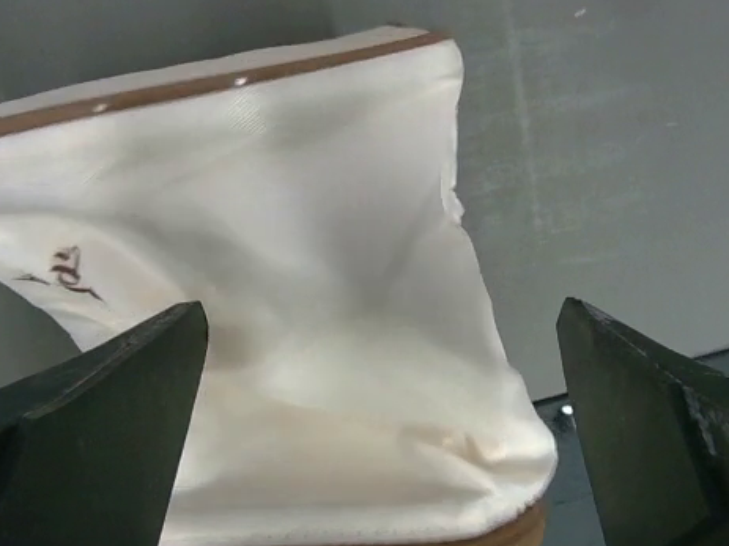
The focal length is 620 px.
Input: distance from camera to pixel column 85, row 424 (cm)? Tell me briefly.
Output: The depth of pixel column 85, row 424 is 9.2 cm.
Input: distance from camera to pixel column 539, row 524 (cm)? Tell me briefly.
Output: The depth of pixel column 539, row 524 is 19.2 cm.
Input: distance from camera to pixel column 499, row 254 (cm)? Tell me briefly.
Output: The depth of pixel column 499, row 254 is 30.6 cm.
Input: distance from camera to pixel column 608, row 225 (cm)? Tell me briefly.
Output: The depth of pixel column 608, row 225 is 30.9 cm.
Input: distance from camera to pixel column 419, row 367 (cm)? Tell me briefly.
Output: The depth of pixel column 419, row 367 is 17.8 cm.
